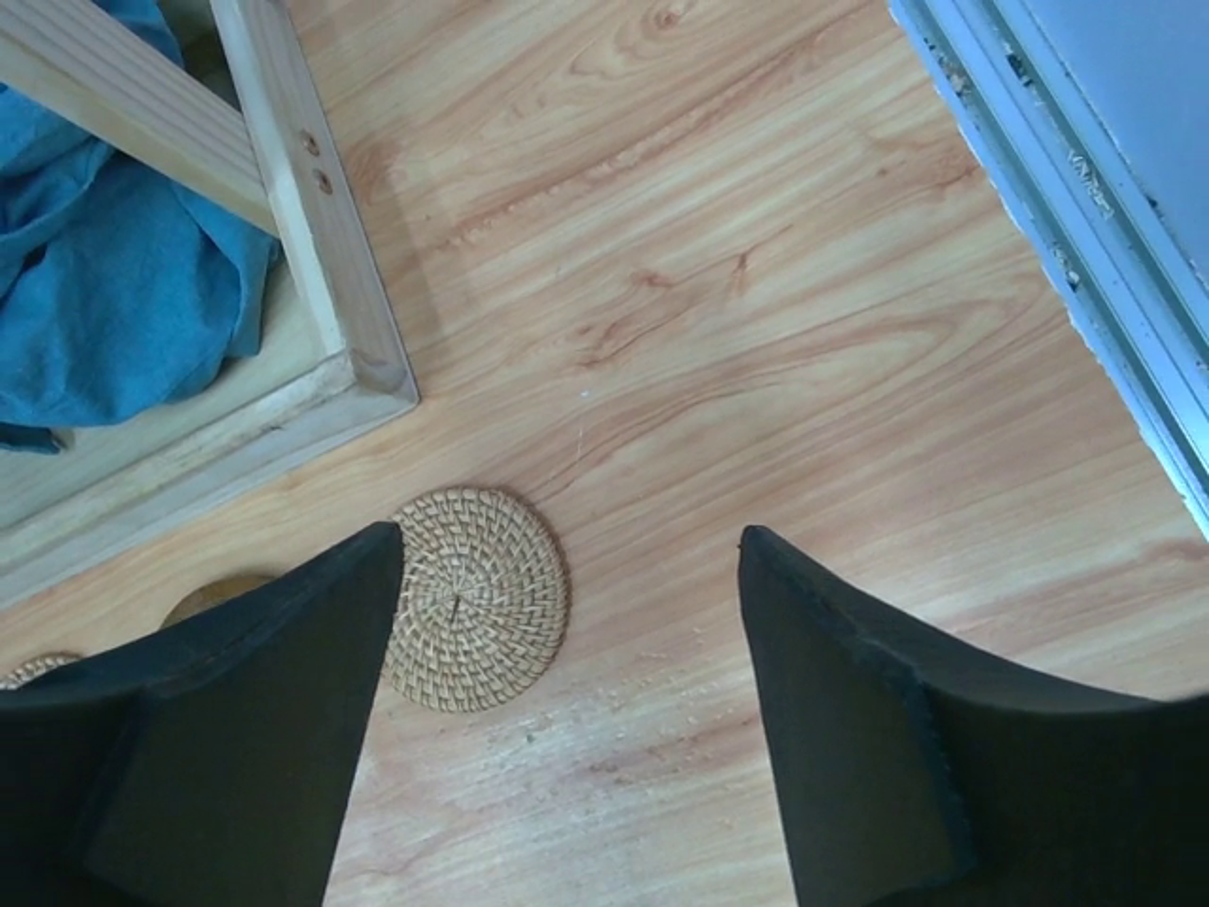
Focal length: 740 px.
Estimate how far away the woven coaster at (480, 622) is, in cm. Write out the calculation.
Physical span ≈ 9.6 cm
Edges: (472, 710), (484, 490)
Span in the image = sqrt((484 - 472)^2 + (710 - 490)^2) = 220 px
Distance = focal length * physical span / span in the image = 740 * 9.6 / 220 = 32.3 cm
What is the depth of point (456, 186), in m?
0.355
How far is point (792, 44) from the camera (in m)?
0.322
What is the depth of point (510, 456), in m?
0.330
